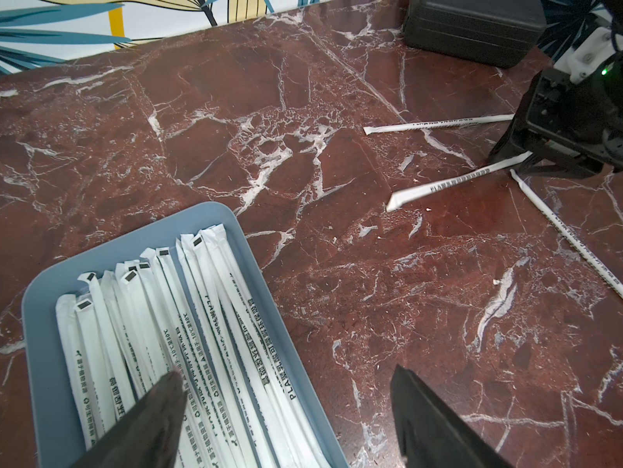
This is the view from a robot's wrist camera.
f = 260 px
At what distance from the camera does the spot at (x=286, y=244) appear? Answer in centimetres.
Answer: It's 28.5 centimetres away.
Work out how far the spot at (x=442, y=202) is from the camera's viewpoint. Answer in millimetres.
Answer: The spot at (x=442, y=202) sits about 331 millimetres away.
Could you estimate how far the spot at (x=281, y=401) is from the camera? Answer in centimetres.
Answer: Close to 22.2 centimetres.
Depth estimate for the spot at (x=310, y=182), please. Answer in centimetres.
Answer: That's 31.9 centimetres.
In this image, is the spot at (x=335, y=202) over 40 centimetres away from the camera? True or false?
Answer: false
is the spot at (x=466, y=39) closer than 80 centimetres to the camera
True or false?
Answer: true
